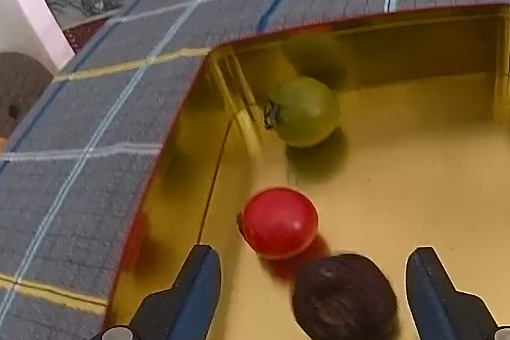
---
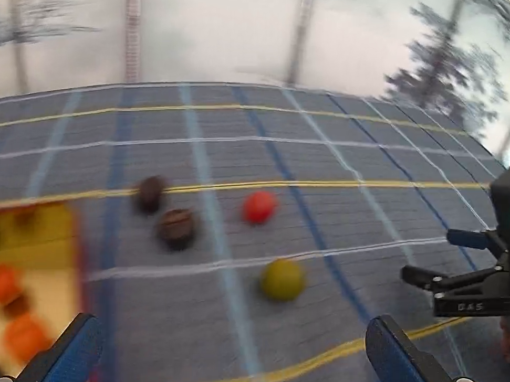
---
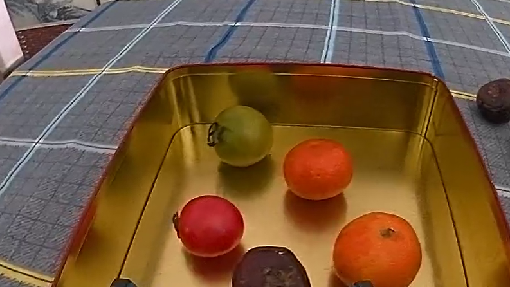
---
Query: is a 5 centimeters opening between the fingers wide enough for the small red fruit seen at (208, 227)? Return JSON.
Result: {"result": true}
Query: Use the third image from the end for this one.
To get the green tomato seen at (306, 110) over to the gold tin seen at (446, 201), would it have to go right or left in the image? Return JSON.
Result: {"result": "right"}
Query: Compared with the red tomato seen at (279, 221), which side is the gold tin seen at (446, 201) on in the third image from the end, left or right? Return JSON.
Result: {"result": "right"}
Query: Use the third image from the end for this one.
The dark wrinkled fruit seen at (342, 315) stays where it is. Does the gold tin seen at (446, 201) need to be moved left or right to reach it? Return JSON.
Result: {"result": "left"}
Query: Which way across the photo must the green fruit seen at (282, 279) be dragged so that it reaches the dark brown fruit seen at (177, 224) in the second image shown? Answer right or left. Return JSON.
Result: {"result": "left"}
